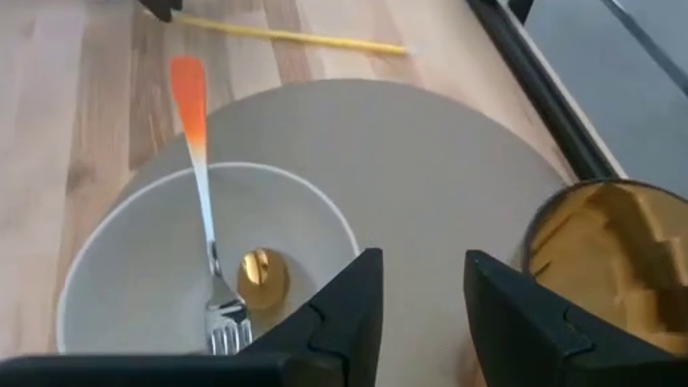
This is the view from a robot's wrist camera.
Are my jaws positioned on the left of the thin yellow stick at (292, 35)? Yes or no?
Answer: No.
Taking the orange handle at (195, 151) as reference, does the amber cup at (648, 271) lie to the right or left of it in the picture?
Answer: Right.
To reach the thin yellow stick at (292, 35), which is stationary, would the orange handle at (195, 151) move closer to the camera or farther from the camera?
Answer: Farther.
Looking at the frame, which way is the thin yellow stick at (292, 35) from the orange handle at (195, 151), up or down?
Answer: Up.
